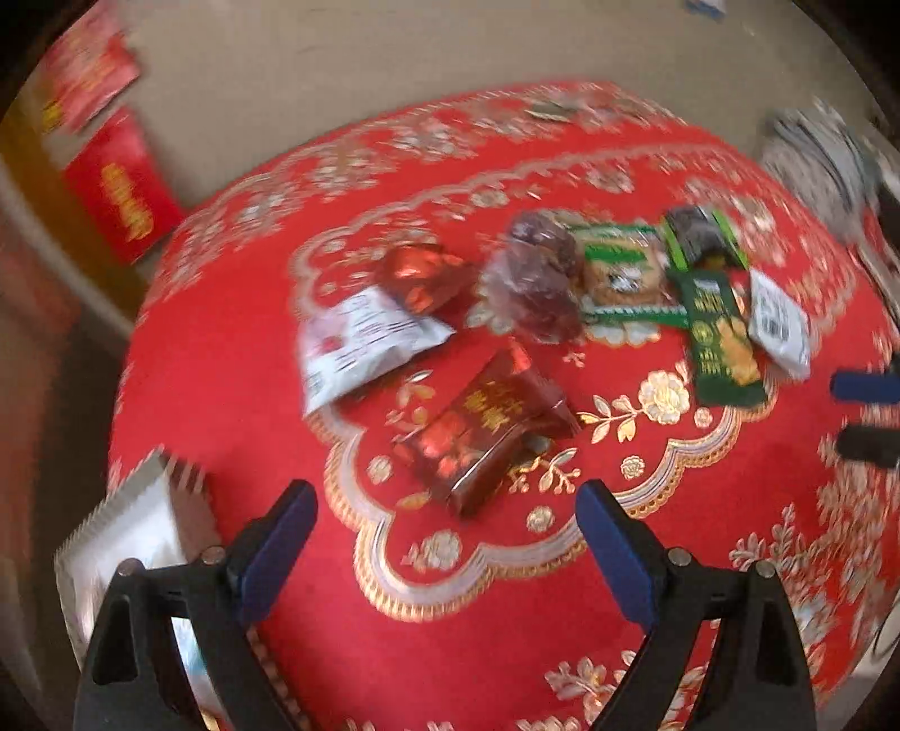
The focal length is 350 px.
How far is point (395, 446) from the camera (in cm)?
16.0
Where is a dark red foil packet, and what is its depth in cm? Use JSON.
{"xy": [464, 452], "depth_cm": 13.0}
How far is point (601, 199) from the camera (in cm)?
22.8
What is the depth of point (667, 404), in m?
0.15
